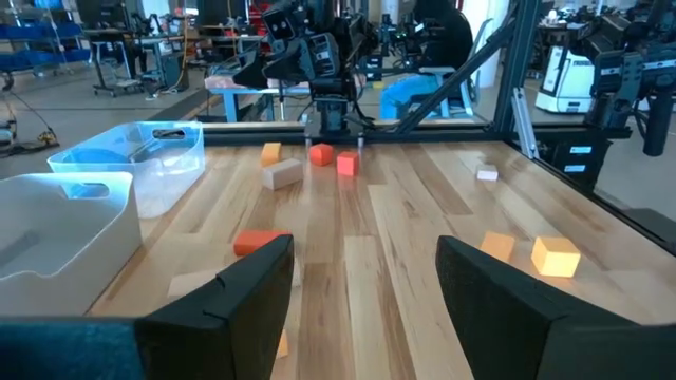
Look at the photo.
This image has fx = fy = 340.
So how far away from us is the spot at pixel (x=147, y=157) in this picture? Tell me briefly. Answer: In this image, the depth of the spot at pixel (x=147, y=157) is roughly 59.4cm.
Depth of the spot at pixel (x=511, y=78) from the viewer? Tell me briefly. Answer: In camera coordinates, the spot at pixel (x=511, y=78) has a depth of 66.7cm.
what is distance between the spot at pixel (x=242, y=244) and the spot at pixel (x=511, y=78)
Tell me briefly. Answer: distance from the spot at pixel (x=242, y=244) to the spot at pixel (x=511, y=78) is roughly 60.2cm
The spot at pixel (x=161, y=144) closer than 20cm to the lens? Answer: nope
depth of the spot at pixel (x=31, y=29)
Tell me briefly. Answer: The camera sees the spot at pixel (x=31, y=29) at a depth of 357.4cm.
